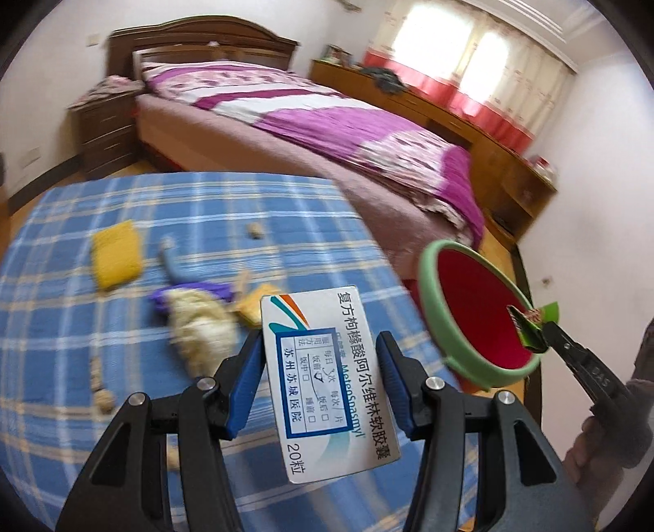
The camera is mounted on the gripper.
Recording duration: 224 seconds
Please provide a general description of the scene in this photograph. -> The photograph shows a bedroom with a wooden bed, a nightstand and a curtained window. In the foreground, a black gripper holds a small printed box above a surface covered in plaid fabric, on which several small objects lie. A round bin and part of another black gripper are visible on the right.
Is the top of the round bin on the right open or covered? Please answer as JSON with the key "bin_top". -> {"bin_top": "open"}
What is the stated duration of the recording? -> The stated duration of the recording is 224 seconds.
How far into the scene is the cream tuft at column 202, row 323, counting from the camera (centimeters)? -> approximately 16.1 cm
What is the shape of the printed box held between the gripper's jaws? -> The box is rectangular.
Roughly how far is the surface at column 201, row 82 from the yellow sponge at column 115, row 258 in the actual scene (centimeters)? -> approximately 159.6 cm
